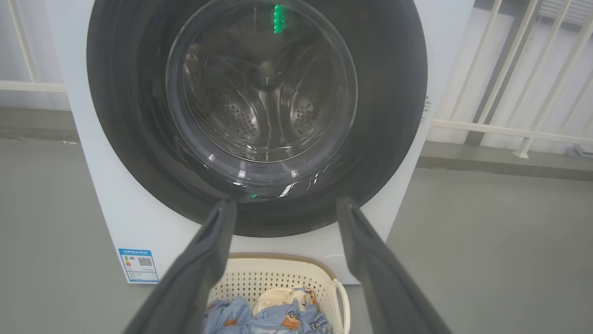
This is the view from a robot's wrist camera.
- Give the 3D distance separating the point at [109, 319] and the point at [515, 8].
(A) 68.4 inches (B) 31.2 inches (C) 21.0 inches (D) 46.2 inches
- (A)
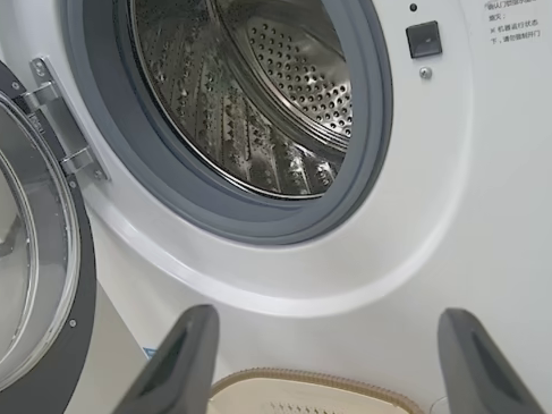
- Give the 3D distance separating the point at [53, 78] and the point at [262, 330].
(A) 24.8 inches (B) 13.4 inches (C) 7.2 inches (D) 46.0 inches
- (B)
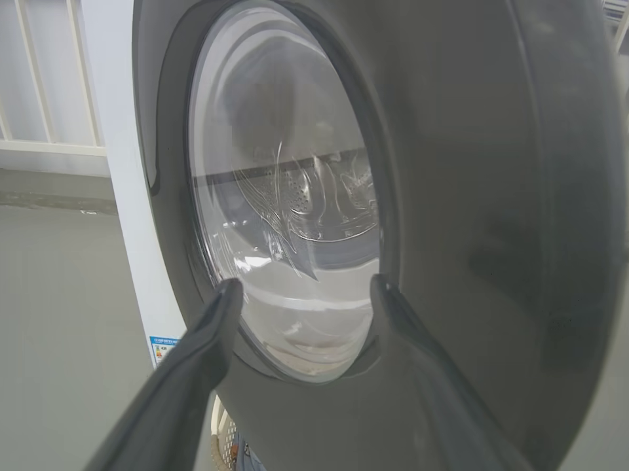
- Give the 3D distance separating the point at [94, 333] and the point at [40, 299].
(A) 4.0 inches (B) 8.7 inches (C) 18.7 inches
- (B)
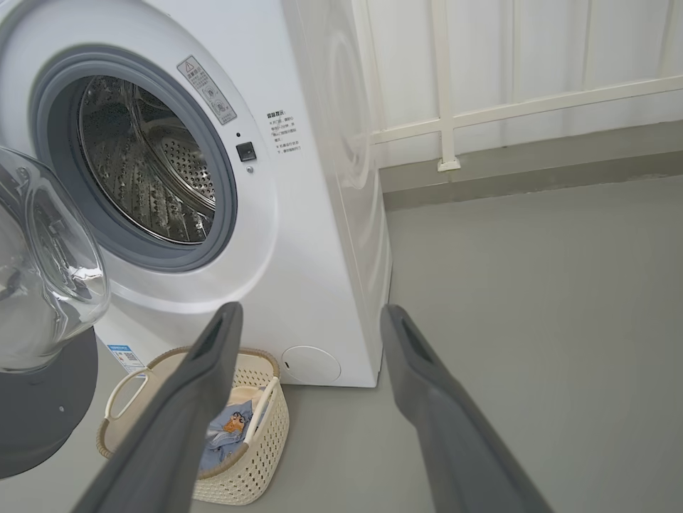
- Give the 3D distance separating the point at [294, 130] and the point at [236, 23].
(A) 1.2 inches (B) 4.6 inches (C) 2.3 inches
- (B)
